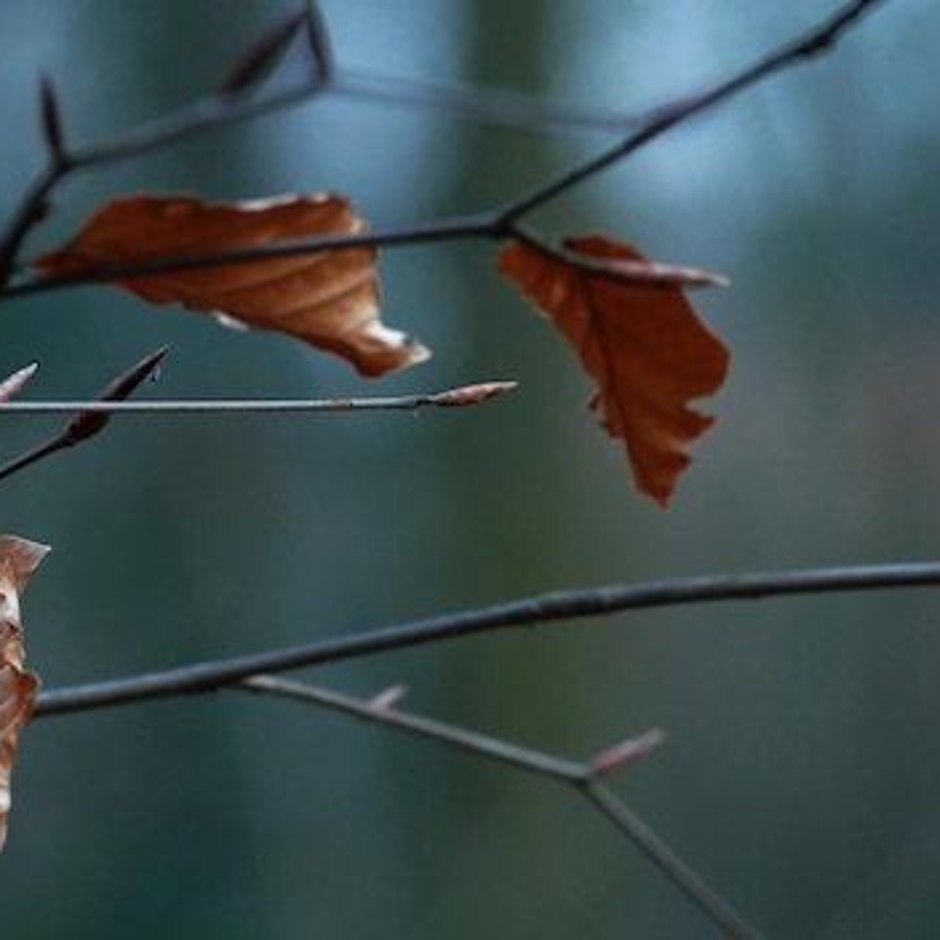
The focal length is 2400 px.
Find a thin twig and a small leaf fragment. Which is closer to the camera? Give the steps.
Thin twig: pixel (86, 407), depth ≈ 31.5 cm
Small leaf fragment: pixel (257, 284), depth ≈ 37.8 cm
Compare the depths: 31.5 < 37.8
Answer: thin twig
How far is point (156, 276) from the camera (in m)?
0.37
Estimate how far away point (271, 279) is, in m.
0.38
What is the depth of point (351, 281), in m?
0.38
